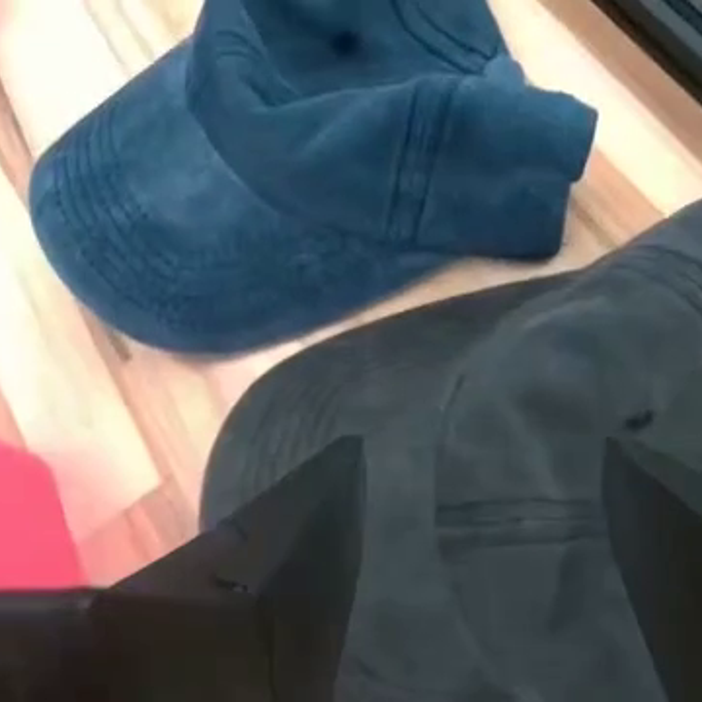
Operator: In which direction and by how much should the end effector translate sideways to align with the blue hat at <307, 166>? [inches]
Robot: Left: 2.0in
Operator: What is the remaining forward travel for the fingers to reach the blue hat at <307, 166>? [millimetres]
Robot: 116mm
